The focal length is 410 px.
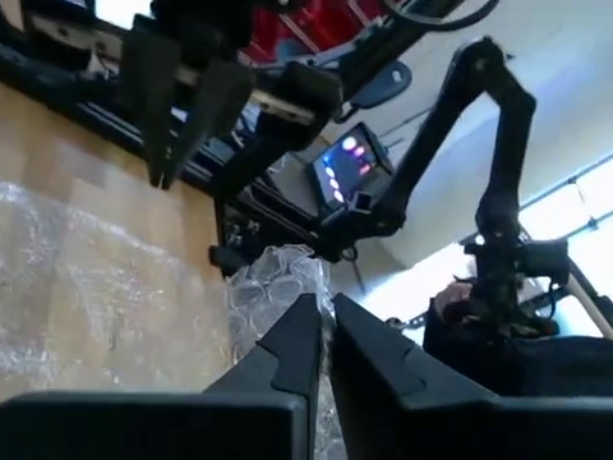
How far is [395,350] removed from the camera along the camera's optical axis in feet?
0.233

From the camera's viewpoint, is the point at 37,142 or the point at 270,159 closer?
the point at 37,142

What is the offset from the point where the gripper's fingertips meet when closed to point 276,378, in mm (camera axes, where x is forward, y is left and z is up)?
(-49, 6, -2)

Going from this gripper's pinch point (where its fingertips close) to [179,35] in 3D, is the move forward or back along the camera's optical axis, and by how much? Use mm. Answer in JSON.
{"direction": "forward", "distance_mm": 108}

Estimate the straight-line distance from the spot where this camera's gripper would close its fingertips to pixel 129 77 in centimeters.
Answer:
18.2

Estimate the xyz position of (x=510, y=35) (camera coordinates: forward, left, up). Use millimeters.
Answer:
(2452, -1158, 1113)

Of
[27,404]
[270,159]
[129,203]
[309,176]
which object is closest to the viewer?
[27,404]

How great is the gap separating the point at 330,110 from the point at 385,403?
23.9 cm

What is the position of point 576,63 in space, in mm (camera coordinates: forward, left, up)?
(2503, -1554, 963)

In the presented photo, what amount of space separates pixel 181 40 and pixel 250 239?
0.383 m

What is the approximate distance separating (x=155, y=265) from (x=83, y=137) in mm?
155

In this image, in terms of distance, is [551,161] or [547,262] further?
[551,161]

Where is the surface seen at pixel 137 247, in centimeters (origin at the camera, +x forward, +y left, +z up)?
(39.3, 16.6, -1.7)

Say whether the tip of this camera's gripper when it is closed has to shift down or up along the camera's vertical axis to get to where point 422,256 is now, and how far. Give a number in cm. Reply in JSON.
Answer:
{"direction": "down", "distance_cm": 17.8}

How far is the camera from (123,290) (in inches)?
13.94

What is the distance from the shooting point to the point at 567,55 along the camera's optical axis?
2487 mm

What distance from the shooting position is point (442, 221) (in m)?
3.020

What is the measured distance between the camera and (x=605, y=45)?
2.445m

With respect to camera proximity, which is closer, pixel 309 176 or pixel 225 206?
pixel 225 206

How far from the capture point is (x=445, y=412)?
1.57 inches

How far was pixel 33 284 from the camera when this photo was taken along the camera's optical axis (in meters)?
0.292

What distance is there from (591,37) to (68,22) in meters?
2.962

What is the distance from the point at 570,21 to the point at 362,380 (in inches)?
117.57

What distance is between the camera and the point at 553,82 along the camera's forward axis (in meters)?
2.563

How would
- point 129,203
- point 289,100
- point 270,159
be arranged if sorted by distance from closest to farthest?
point 289,100 → point 129,203 → point 270,159

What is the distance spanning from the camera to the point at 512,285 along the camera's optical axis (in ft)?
1.983

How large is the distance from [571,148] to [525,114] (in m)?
2.594
